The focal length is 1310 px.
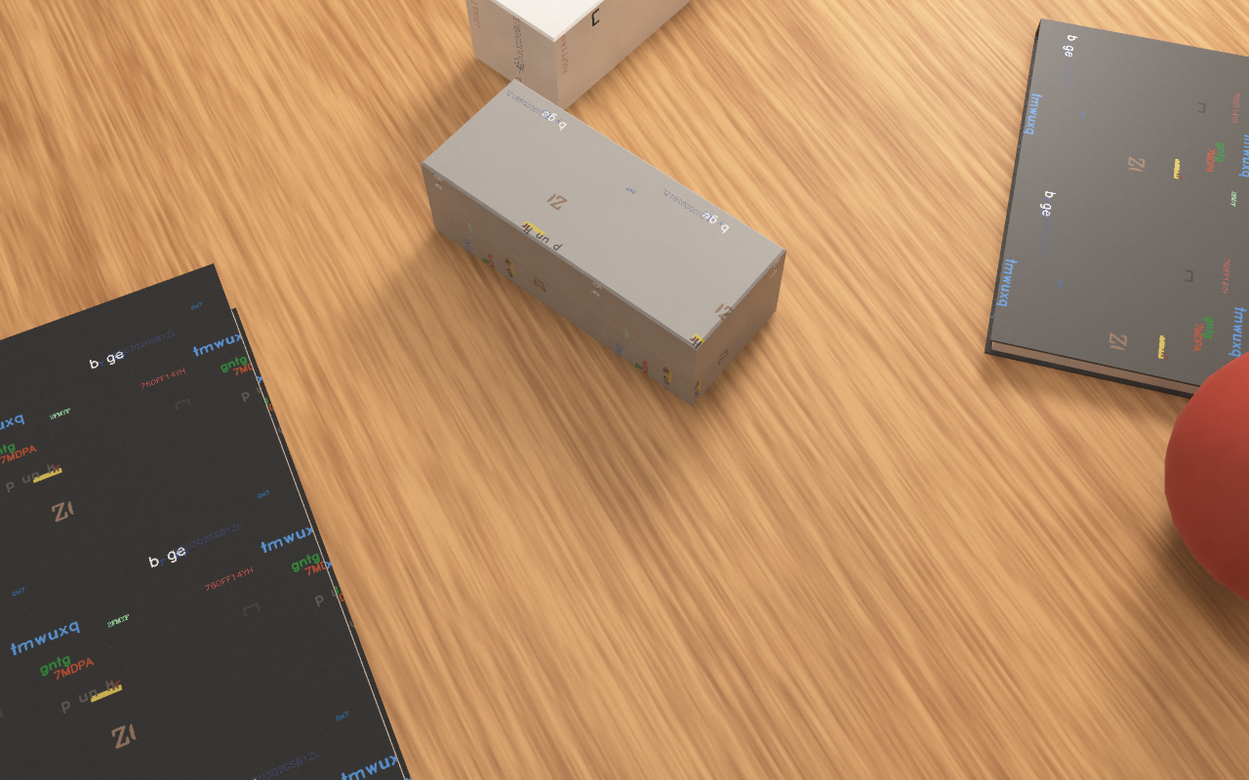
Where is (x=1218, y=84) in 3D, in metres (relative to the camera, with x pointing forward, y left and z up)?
(0.482, -0.219, 0.113)

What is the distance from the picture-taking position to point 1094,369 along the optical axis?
16.98 inches

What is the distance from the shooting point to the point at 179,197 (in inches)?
18.58

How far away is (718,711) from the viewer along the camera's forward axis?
14.99 inches

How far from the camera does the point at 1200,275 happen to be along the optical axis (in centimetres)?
44.1

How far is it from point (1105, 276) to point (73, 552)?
0.34 metres

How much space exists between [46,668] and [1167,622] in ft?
1.06

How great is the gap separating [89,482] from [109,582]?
0.03 meters

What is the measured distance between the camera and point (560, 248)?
0.41 meters

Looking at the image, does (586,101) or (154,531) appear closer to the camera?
(154,531)

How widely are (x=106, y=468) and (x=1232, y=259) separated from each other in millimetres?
371

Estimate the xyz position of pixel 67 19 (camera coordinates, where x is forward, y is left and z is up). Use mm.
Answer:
(514, 219, 146)

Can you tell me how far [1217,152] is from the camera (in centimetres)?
46.6

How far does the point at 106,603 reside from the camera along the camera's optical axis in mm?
369

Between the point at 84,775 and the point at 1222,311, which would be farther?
the point at 1222,311

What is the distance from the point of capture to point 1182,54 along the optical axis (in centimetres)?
48.9

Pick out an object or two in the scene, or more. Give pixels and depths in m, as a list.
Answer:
- box (604, 239): 0.416 m

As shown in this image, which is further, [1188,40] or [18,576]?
[1188,40]
